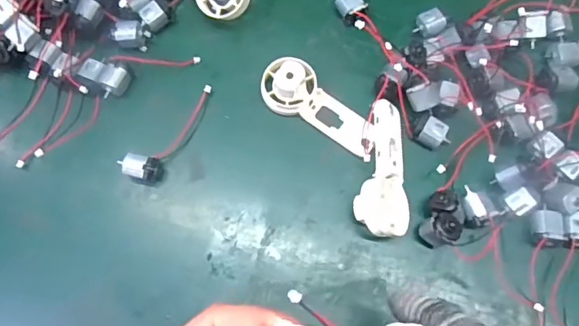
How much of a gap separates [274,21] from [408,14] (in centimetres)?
10.6

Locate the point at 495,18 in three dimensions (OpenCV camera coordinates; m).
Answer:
(0.154, -0.107, 0.366)

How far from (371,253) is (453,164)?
8.4cm

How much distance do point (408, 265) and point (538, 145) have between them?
122 millimetres

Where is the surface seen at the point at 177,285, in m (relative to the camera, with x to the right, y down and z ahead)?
(-0.075, 0.082, 0.329)

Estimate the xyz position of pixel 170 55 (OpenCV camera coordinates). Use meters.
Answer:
(-0.090, -0.082, 0.370)

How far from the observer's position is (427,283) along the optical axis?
0.330 m

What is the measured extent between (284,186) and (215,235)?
0.058 m

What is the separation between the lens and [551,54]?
1.192 ft

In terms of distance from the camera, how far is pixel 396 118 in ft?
1.138

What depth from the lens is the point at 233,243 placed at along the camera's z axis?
336mm

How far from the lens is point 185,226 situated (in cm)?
34.0

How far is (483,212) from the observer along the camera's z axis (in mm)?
324

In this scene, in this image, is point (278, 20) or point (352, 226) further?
point (278, 20)

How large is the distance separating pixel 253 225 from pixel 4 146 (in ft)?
0.626

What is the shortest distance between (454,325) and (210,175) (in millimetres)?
191

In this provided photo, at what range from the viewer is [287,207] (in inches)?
13.52

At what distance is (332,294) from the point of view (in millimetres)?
329

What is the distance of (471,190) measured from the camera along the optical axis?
337mm
